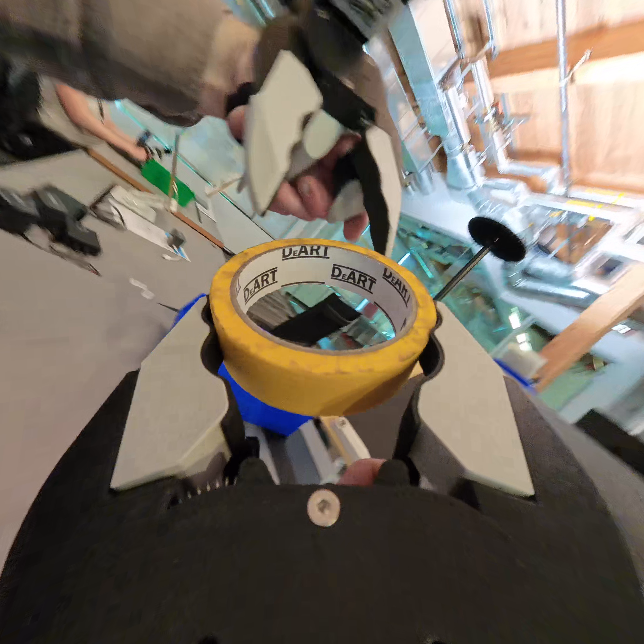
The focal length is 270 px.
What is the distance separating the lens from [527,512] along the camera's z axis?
0.05 metres

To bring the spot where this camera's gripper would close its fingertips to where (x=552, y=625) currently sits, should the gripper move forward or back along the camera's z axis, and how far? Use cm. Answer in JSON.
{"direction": "back", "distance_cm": 11.5}

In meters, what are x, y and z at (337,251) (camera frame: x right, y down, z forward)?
(0.008, -0.038, 0.148)

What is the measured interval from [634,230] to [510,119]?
158.4cm

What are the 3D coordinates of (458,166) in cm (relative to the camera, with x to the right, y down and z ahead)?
(147.7, -169.2, 293.5)

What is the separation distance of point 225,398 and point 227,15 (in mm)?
287

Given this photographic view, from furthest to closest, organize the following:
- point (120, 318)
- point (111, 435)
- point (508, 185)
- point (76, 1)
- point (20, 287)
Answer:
1. point (508, 185)
2. point (120, 318)
3. point (20, 287)
4. point (76, 1)
5. point (111, 435)

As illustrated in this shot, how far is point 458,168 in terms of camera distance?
2.96 m

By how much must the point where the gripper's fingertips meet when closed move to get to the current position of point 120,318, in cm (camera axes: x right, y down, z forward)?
(-36.0, 0.9, 33.0)

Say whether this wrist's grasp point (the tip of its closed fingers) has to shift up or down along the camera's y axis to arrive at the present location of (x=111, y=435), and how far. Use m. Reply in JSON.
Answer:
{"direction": "down", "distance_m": 0.042}

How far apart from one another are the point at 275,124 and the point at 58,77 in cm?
23.3

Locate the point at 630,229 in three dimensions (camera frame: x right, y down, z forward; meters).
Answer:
(2.310, -0.695, 2.026)

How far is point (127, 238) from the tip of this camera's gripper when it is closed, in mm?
1020

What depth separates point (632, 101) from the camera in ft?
6.57

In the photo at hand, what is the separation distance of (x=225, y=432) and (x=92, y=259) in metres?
0.82

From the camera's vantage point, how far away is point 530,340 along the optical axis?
3.84m

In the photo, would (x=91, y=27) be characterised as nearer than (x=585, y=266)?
Yes

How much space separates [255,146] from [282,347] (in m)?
0.10

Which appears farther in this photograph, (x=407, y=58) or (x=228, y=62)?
(x=407, y=58)

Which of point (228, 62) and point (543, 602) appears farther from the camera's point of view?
point (228, 62)

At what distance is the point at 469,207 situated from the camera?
10.880 feet

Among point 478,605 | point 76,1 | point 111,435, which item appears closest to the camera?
point 478,605

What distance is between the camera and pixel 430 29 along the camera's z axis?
2.10m

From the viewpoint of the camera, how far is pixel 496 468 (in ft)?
0.20

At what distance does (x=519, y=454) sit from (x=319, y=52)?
21.1cm

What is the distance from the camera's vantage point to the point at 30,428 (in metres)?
0.27

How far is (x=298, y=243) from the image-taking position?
0.14 meters
